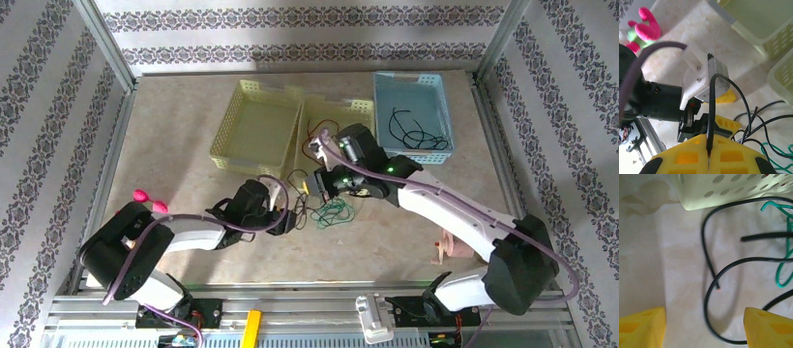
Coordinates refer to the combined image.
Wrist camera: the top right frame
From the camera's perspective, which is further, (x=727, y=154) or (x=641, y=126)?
(x=641, y=126)

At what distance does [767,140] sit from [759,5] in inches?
10.46

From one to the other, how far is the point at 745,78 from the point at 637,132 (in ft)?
1.028

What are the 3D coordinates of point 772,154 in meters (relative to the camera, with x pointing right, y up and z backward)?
(0.106, -0.107, -0.221)

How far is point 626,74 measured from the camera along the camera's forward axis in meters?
0.126

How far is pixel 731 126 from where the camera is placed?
214mm

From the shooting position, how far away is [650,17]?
1.378ft

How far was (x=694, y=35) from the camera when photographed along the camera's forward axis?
37.6 cm

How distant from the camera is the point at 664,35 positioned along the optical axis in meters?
0.443

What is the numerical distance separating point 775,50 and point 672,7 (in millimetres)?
376

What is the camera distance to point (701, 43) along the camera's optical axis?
0.356m

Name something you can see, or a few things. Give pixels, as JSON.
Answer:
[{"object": "black cable", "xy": [711, 105]}]

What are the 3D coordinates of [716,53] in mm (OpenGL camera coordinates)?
(24, 75, -326)

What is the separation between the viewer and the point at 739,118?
0.263 m

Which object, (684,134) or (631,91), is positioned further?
(684,134)

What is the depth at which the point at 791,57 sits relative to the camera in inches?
6.72

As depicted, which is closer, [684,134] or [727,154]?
[727,154]
